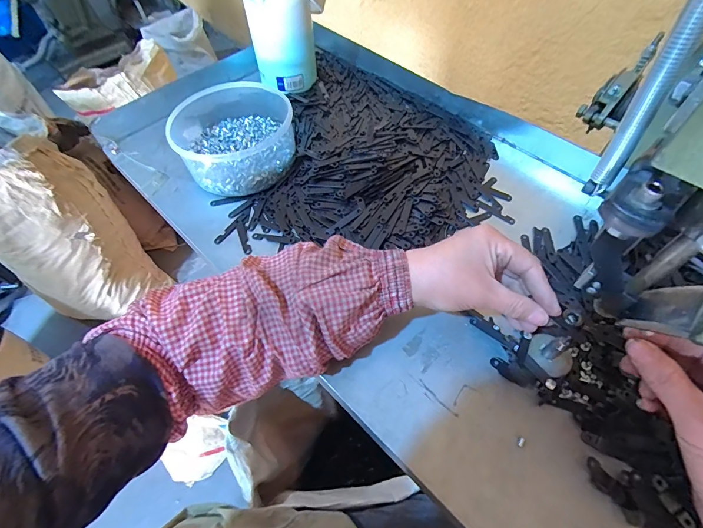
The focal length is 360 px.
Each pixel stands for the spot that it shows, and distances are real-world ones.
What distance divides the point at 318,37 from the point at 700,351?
2.197ft

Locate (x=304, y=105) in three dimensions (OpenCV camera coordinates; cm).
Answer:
(-7.3, -24.3, 54.7)

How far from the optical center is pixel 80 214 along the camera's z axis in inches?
38.14

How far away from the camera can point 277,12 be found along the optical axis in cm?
48.1

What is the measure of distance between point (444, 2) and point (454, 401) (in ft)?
4.427

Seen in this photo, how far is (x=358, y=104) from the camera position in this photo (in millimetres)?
546

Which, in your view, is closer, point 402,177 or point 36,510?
point 36,510

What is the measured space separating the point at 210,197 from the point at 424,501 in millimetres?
476

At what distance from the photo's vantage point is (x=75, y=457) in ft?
0.665

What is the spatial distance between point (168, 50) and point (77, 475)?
2.135 m

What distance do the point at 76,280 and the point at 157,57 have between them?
2.320 ft

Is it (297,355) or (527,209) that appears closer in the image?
(297,355)

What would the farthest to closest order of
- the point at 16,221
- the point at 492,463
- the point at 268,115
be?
the point at 16,221, the point at 268,115, the point at 492,463

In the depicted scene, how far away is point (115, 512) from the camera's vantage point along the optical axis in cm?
93.9

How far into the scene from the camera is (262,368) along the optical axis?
0.958ft

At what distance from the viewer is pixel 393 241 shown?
391 millimetres

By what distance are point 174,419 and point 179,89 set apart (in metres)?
0.511

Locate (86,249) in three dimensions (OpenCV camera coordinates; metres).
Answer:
(-0.754, -0.041, 1.010)

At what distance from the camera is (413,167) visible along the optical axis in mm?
444

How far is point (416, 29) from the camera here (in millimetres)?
1310

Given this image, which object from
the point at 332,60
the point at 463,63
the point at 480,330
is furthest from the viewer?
the point at 463,63

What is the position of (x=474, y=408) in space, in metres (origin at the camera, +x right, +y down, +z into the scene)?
(0.106, 0.124, 0.307)

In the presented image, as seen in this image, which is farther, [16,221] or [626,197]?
[16,221]
